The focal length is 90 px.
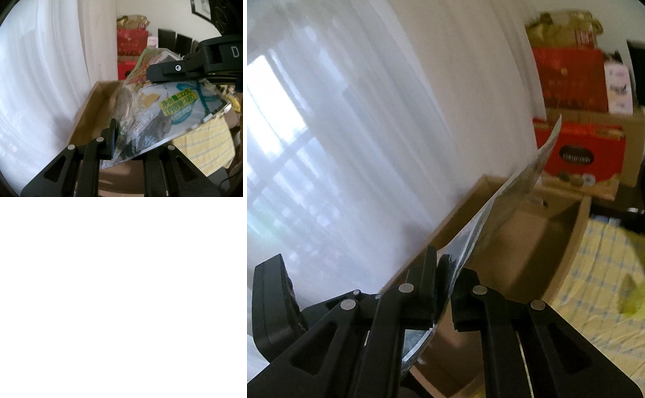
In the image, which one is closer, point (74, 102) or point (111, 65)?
point (74, 102)

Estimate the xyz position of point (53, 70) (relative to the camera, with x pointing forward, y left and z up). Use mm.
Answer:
(208, 190, 76)

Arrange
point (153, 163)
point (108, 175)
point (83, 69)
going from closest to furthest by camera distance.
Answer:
point (153, 163) < point (108, 175) < point (83, 69)

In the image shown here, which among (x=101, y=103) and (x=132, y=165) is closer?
(x=132, y=165)

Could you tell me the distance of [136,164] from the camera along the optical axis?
0.692 ft

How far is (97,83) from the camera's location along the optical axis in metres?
0.368

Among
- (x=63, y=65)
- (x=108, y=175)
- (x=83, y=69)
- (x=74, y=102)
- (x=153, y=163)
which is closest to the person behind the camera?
(x=153, y=163)

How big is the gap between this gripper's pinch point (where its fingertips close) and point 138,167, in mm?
183

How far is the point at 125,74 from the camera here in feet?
2.091

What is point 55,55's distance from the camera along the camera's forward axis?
191 millimetres

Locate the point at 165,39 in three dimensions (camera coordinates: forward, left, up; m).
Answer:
(0.609, -0.375, 0.492)

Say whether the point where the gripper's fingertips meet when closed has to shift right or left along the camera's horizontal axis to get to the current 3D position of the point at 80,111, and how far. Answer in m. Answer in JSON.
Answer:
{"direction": "left", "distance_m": 0.135}

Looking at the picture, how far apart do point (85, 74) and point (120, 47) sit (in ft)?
1.412

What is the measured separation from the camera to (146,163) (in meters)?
0.051

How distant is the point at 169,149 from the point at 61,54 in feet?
0.985

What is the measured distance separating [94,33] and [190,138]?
0.508 meters

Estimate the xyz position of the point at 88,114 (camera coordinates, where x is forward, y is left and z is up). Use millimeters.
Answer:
(308, 113, -59)

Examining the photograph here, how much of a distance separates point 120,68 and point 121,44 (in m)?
0.180

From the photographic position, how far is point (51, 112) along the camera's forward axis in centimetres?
23.4

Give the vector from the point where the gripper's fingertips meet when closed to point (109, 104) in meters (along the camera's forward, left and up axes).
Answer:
(0.265, 0.048, 0.003)

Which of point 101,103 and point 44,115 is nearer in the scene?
point 44,115

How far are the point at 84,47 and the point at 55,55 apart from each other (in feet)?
0.322

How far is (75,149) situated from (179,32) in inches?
49.56

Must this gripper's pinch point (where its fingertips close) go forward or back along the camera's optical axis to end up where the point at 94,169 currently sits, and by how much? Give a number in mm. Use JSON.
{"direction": "back", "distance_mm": 85}

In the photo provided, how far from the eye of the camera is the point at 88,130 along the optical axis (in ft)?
0.978

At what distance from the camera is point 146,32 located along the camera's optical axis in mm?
534

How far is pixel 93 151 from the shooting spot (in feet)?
0.207
